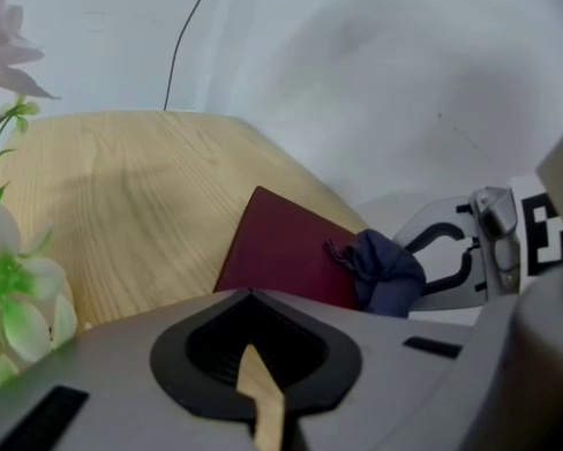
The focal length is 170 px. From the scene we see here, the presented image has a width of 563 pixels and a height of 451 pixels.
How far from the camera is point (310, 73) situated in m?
0.345

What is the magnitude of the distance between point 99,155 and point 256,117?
459 mm

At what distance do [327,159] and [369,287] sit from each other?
1.107 ft

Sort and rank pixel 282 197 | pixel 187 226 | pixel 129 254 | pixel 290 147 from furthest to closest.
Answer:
pixel 290 147, pixel 282 197, pixel 187 226, pixel 129 254

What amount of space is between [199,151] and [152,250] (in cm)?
21.3

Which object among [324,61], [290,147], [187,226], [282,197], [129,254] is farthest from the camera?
[290,147]

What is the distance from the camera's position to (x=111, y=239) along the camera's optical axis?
0.116 m

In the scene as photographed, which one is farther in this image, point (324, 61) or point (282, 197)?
point (324, 61)

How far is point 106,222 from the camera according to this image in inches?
4.73

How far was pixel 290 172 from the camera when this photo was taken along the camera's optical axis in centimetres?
39.4

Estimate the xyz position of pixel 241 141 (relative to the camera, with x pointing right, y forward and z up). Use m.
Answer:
(-0.093, 0.387, 0.207)

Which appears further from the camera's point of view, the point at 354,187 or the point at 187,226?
the point at 354,187

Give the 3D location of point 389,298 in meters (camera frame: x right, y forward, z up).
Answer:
(0.107, 0.160, -0.072)

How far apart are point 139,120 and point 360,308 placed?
482 millimetres

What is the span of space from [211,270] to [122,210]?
4.59 inches

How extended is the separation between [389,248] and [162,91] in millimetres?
667

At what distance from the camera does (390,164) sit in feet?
1.120

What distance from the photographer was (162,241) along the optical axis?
146 millimetres

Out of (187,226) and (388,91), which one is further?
(388,91)

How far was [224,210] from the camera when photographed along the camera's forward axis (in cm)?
21.5

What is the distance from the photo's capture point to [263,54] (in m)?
0.379

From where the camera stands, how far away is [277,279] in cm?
14.4

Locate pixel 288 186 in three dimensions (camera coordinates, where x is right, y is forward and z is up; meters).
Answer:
(0.016, 0.346, 0.078)
